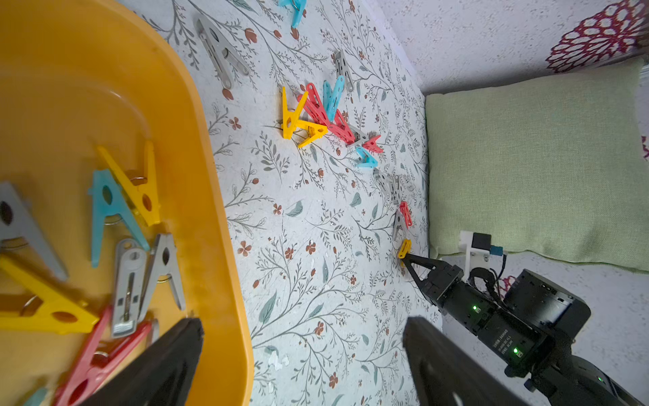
Robot, is the yellow clothespin at pixel (143, 193) under 9.2 cm from your finger tips? Return a boolean.
=> False
Determine which is closer to the fingertips between the grey clothespin at pixel (221, 51) and the red clothespin at pixel (89, 374). Answer in a sentence.
=> That would be the red clothespin.
For the fingers to point straight at the teal clothespin at pixel (109, 203), how much horizontal and vertical travel is needed (cm)? Reply in plain English.
=> 12.8 cm left and 2.1 cm up to line up with the teal clothespin at pixel (109, 203).
Please estimate how far the teal clothespin at pixel (109, 203) lies ahead of the gripper tips along its pointing axis. (in cm) Tell me briefly.
=> Roughly 6.8 cm ahead of the tips.
